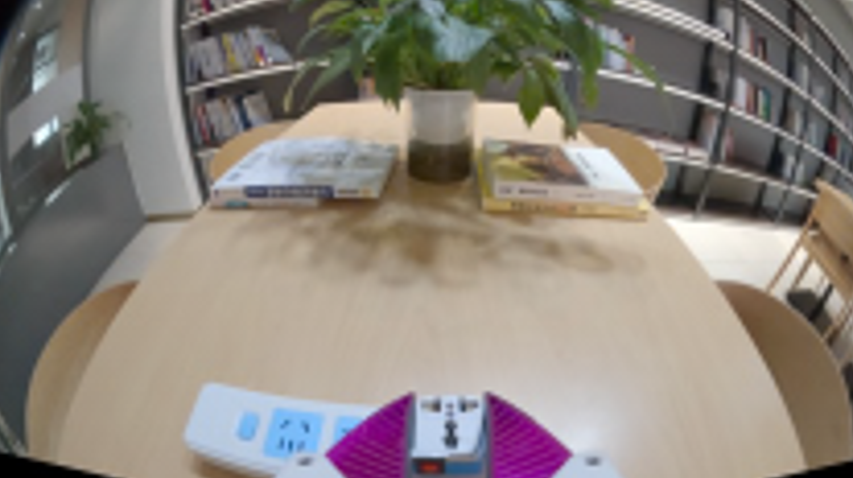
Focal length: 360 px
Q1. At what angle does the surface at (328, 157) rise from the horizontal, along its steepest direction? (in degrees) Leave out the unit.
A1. 2

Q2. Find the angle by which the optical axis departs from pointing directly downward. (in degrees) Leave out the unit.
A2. 56

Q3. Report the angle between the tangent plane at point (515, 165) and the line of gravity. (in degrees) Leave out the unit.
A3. 88

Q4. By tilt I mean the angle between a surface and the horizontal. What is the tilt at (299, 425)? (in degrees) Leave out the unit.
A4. 1

